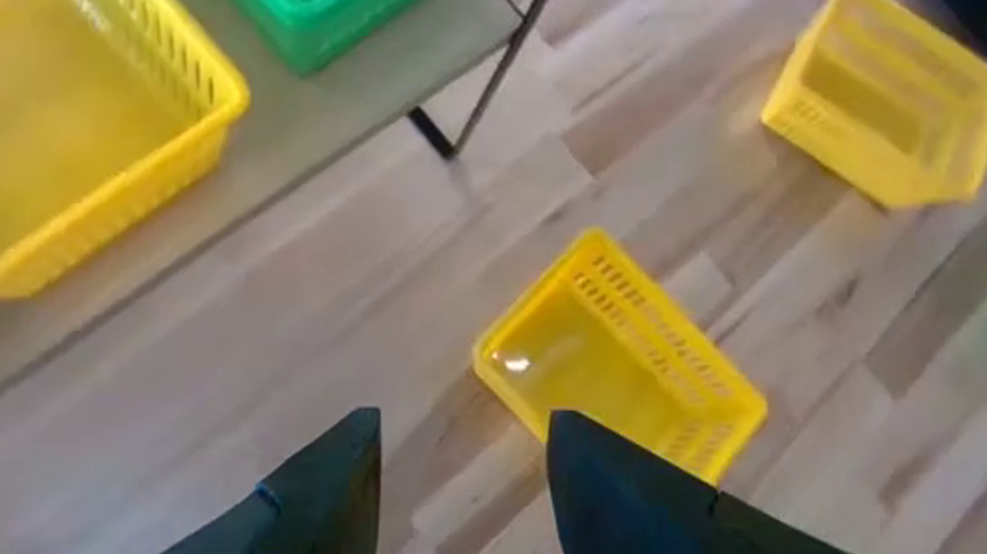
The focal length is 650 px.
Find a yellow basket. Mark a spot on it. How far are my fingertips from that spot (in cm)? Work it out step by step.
Where the fingertips would meet: pixel (477, 441), depth ≈ 11.0 cm
Yellow basket: pixel (888, 102), depth ≈ 51.7 cm
Ahead = object depth - fingertip depth = 51.7 - 11.0 = 40.7 cm
Right of the fingertips ≈ 37.1 cm
Down from the fingertips ≈ -20.2 cm
Distance = √(ahead² + right² + down²) = √(40.7² + 37.1² + (-20.2)²) = 58.7 cm
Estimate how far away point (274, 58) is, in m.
0.268
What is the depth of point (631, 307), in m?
0.406
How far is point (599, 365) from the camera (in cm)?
42.9
